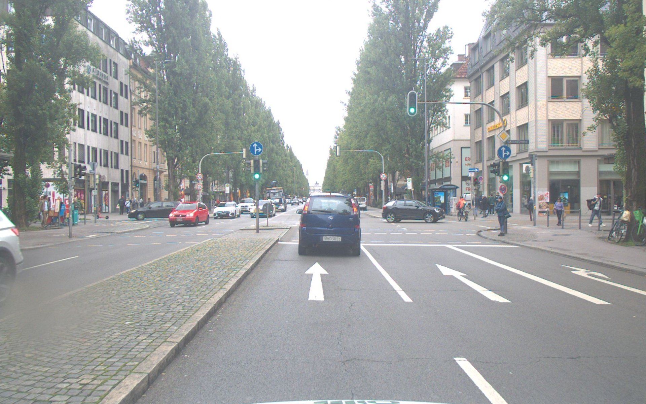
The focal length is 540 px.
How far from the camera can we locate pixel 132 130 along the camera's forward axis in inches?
2690

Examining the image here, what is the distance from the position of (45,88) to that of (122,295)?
78.5ft

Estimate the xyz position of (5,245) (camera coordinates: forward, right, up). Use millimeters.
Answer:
(8041, -4783, -658)

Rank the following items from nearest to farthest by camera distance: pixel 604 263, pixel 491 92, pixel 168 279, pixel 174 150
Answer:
pixel 168 279 < pixel 604 263 < pixel 491 92 < pixel 174 150

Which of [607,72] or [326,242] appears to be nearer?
[326,242]

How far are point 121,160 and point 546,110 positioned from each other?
1843 inches

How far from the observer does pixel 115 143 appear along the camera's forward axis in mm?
62708

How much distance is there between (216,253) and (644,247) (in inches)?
489

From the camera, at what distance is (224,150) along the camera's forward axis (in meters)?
78.6

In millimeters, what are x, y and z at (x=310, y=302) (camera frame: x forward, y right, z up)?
(7964, -259, -1451)

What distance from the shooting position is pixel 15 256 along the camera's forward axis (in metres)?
8.34

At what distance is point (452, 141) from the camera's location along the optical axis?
70987 mm

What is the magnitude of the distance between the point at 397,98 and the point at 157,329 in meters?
56.1

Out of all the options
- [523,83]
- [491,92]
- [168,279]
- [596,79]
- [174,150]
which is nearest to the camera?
[168,279]

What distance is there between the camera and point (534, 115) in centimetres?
4408

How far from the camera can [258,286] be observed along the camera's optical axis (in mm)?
9357

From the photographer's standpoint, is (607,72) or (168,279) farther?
(607,72)

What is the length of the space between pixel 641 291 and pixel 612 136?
1113 centimetres

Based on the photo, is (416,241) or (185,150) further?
(185,150)

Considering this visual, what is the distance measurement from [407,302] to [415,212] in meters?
28.2

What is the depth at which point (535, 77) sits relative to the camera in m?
44.0

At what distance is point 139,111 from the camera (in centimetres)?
7190

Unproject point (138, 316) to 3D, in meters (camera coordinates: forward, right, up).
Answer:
(6.27, -2.19, -1.30)
